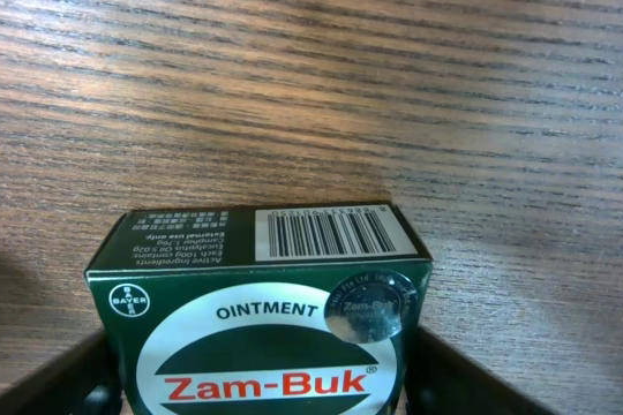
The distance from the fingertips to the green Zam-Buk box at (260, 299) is 3 cm.
